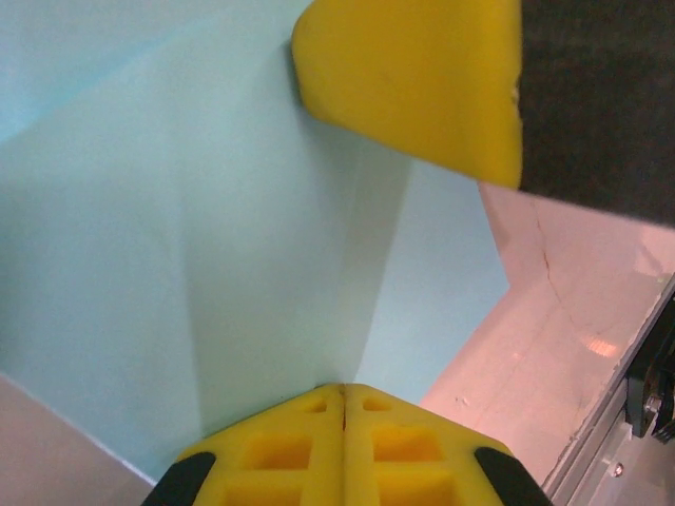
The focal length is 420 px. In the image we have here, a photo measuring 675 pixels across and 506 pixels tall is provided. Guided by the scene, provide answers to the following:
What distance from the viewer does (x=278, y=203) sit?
2.90 inches

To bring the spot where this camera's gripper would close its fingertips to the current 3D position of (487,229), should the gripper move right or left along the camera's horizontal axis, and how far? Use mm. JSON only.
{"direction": "right", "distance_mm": 42}

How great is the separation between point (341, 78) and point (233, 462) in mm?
59

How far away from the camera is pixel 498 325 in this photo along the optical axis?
136 mm

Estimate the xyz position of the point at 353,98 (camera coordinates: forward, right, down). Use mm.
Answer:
(61, 2, -23)

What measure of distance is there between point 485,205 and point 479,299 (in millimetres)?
29

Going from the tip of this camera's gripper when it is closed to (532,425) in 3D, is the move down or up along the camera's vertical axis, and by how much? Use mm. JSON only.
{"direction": "down", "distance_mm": 39}

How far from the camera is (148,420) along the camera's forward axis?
0.066 m

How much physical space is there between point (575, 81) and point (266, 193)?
0.048 metres

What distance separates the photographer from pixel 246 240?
71 millimetres

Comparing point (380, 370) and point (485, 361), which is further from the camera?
point (485, 361)

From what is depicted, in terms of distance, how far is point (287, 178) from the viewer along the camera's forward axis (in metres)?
0.074

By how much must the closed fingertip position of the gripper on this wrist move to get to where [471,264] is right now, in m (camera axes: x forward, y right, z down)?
(0.025, 0.037, -0.032)

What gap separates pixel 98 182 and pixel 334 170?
0.041 m

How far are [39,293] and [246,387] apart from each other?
1.49 inches

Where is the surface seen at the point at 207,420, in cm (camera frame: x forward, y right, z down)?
(7.3, -2.3, 3.0)

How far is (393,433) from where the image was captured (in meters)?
0.071

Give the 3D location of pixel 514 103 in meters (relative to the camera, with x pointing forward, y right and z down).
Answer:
(0.045, 0.019, -0.016)

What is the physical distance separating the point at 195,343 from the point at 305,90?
1.82 inches

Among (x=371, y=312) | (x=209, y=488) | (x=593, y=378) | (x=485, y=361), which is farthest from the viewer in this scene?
(x=593, y=378)

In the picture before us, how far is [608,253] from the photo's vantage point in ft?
0.630

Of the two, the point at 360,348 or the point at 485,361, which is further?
the point at 485,361

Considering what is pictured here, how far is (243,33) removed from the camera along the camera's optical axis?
0.208 ft

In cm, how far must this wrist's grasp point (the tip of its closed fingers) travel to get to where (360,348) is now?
1.3

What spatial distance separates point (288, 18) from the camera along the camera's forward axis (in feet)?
0.222

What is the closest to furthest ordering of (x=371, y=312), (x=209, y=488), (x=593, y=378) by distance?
(x=209, y=488) → (x=371, y=312) → (x=593, y=378)

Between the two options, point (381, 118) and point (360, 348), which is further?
point (360, 348)
